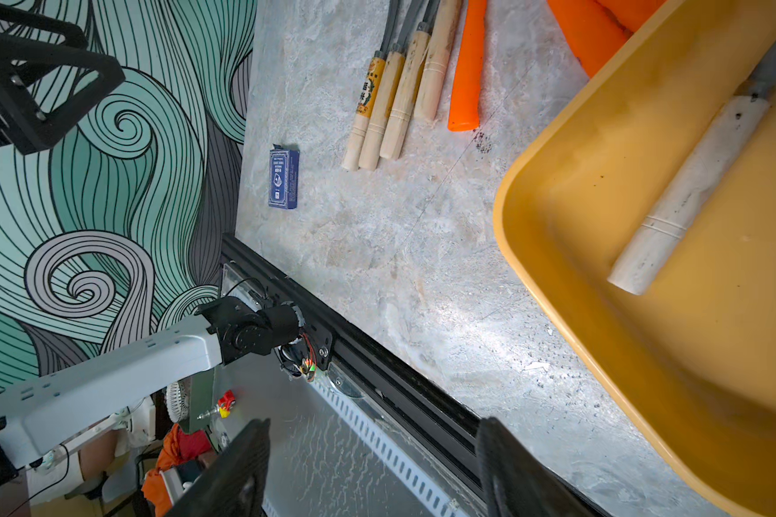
### Across and up/down, how far is the pale wooden-handled sickle near [666, 225] from where the TCP is pointing? Use a full sentence.
Along its own axes, the gripper should go toward the pale wooden-handled sickle near [666, 225] by 204 millimeters right and 18 millimeters up.

### How far is the pale wooden-handled sickle near [666, 225] from me, looking through this camera? Use a full sentence.
From the viewpoint of this photo, the pale wooden-handled sickle near [666, 225] is 206 millimeters away.

